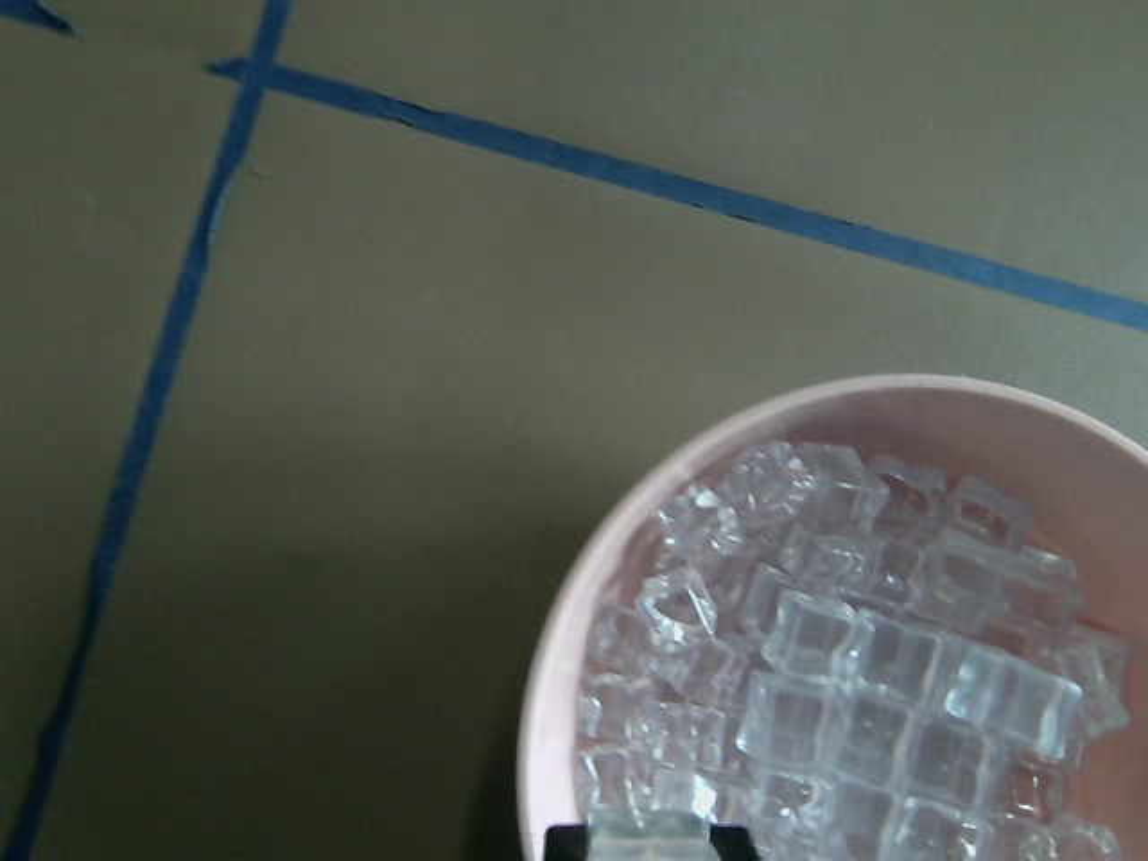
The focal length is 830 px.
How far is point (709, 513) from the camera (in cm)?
25.6
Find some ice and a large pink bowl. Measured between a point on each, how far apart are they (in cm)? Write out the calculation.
Ice: pixel (935, 833), depth ≈ 24.8 cm
Large pink bowl: pixel (1034, 447), depth ≈ 23.1 cm
Difference across the image ≈ 11.8 cm
Depth difference = 24.8 - 23.1 = 1.7 cm
Total distance = sqrt(difference across the image^2 + depth difference^2) = sqrt(11.8^2 + 1.7^2) = 11.9 cm
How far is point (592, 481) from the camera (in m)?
0.308
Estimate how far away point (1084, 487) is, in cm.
23.5
